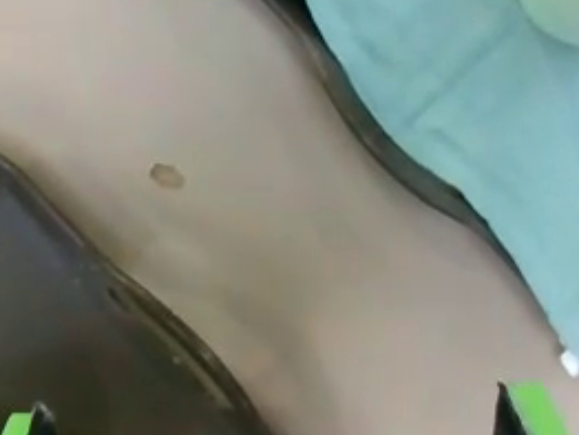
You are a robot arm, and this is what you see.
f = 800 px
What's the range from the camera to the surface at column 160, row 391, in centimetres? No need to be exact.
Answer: 39
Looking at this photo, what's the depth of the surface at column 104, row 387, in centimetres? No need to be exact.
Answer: 39
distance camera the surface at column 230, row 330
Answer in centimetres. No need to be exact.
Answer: 39
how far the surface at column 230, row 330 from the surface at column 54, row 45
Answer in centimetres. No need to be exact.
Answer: 16
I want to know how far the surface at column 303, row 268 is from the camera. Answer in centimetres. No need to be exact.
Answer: 38
